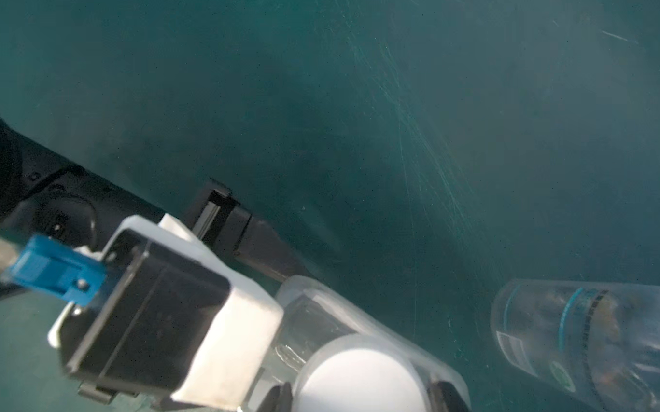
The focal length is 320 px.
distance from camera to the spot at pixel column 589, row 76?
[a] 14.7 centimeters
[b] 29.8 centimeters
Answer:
b
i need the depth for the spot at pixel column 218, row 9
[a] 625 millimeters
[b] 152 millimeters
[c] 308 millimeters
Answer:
c
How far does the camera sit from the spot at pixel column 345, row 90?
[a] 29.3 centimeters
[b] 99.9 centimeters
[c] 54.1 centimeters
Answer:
a
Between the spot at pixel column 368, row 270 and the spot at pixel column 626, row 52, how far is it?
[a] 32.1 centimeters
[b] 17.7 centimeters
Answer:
a
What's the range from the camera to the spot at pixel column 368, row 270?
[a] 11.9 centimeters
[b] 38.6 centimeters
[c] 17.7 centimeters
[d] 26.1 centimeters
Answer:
d
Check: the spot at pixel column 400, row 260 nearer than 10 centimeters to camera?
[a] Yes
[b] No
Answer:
b
